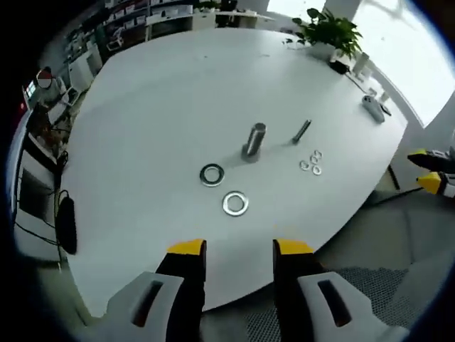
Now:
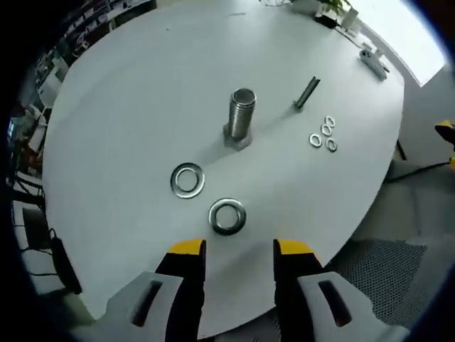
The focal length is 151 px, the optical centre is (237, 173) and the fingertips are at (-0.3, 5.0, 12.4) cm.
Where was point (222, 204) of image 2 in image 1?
[234, 195]
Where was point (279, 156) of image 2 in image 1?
[276, 172]
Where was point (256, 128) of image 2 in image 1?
[263, 150]
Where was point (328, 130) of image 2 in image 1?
[316, 159]
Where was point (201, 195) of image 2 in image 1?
[220, 186]
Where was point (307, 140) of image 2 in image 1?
[298, 164]
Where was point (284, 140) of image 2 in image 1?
[281, 162]
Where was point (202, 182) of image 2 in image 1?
[222, 178]
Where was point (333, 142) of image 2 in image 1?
[318, 168]
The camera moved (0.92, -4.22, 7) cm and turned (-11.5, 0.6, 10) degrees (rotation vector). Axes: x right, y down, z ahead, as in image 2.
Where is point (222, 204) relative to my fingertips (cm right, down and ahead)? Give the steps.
In image 1: (234, 195)
Lens distortion: small
With the camera's turn undone = (234, 195) rotated by (11.5, -0.6, -10) degrees = (234, 165)
Shift in y = 165 - 204 = -39 px
Pixels from centre = 165 - 173 = -8 px
Depth = (focal length × move down - pixels from centre × move ahead) / shift = (151 × (-4.22) - (-8) × 7) / (-39) = (-637.22 - (-56)) / (-39) = -581.22 / (-39) = 14.9 cm
Right of the camera = (x - centre x) × depth / focal length = (222 - 237) × 14.9 / 151 = -1.5 cm
Down from the camera = (y - centre y) × depth / focal length = (204 - 173) × 14.9 / 151 = 3.1 cm
From the fingertips = (right, down, depth) - fingertips = (-1.5, 3.1, 14.9) - (-0.3, 5.0, 12.4) = (-1.2, -1.9, 2.5) cm
If I closed now, would that point be between the fingertips? no
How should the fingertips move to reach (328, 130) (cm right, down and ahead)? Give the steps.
In image 1: (316, 159)
Lens distortion: too large to triangulate
Depth ≈ 17.8 cm
Right of the camera ≈ 12.9 cm
Down from the camera ≈ -6.2 cm
From the fingertips = (right, down, depth) - fingertips = (12.9, -6.2, 17.8) - (-0.3, 5.0, 12.4) = (13.2, -11.2, 5.4) cm
If I closed now, would that point be between the fingertips? no
